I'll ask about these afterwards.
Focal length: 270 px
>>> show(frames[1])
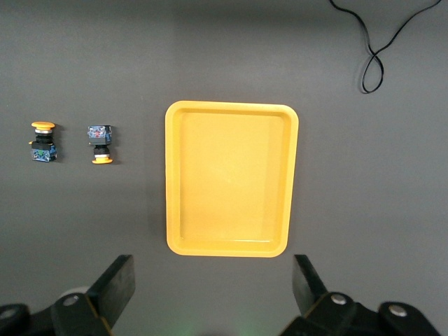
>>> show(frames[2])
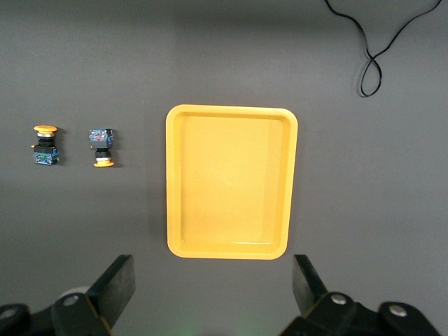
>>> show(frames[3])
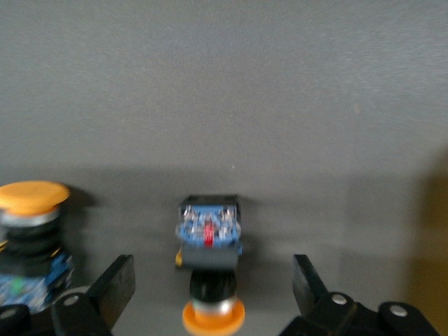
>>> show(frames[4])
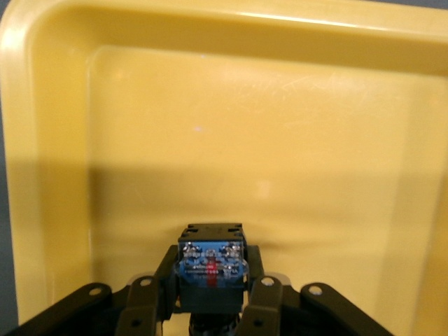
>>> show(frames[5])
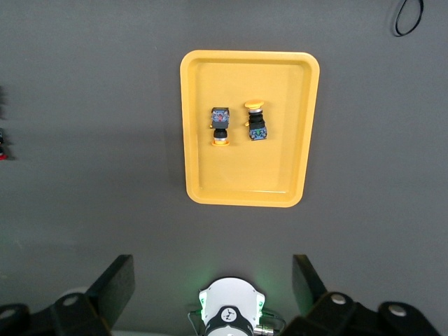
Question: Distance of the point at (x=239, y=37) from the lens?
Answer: 52 cm

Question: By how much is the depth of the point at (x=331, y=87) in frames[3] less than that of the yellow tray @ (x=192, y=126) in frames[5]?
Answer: 42 cm

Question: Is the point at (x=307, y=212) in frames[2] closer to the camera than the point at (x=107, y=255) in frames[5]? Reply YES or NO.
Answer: YES

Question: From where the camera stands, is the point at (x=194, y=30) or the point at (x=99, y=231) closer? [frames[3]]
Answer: the point at (x=194, y=30)

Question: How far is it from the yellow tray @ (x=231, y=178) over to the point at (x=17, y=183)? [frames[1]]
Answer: 47 cm

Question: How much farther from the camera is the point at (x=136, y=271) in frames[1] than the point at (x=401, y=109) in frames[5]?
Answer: 9 cm

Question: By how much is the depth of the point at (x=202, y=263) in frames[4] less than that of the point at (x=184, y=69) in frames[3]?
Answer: 3 cm

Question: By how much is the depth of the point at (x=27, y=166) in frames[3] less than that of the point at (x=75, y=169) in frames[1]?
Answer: 40 cm

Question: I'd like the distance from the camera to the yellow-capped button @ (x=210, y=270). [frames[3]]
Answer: 16 cm

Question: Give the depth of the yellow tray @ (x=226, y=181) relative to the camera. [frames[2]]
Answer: 60 cm

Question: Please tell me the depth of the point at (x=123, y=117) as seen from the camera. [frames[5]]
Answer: 60 cm

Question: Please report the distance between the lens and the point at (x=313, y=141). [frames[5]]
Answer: 59 cm

